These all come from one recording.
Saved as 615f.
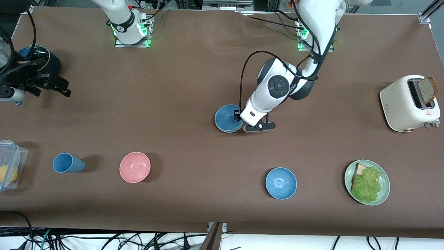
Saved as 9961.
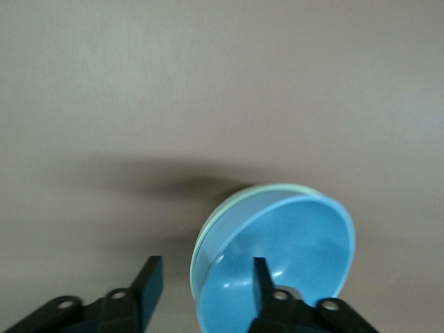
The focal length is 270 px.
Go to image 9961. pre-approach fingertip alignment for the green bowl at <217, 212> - Right by 0.2 in, up by 0.9 in.
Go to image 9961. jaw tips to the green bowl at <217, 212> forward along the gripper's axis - 2.1 in.
